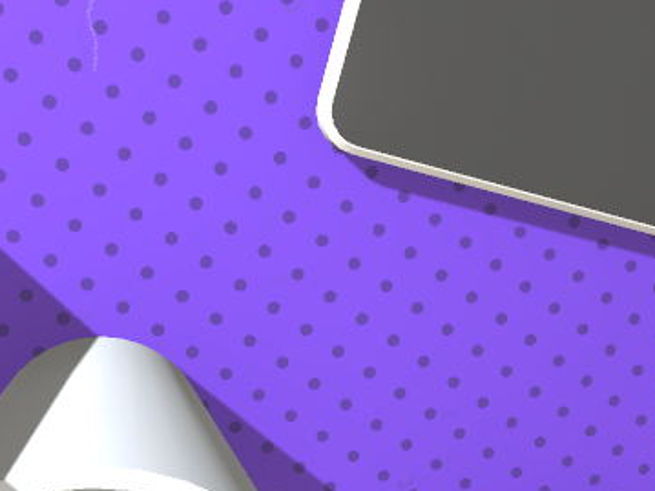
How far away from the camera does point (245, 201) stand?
0.215 m

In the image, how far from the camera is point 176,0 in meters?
0.204

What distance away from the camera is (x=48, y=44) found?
20.0cm

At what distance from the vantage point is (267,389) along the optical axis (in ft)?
0.737

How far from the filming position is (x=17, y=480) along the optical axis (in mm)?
116

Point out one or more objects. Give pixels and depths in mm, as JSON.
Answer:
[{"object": "phone", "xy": [593, 55], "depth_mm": 218}]

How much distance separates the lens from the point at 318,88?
21.4cm

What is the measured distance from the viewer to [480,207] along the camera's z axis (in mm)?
228

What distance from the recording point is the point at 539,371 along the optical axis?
0.785ft
